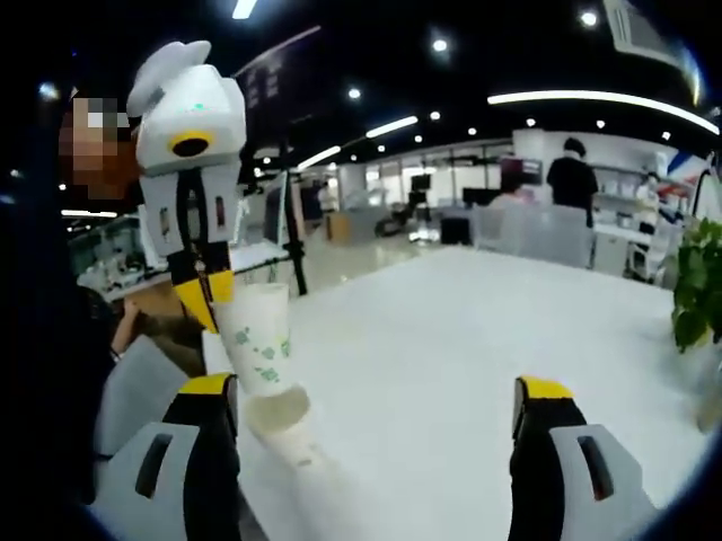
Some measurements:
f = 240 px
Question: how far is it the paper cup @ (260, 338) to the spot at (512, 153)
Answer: It's about 5.93 m.

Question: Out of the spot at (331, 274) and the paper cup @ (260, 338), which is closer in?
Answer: Closer: the paper cup @ (260, 338)

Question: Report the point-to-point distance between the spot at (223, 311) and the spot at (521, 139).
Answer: Roughly 5.56 m in a straight line.

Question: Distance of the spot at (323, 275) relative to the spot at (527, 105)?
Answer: Looks like 4.80 m.

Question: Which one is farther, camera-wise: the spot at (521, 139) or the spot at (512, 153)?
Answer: The spot at (512, 153) is the more distant one.

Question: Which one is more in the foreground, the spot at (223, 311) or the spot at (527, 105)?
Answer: the spot at (223, 311)

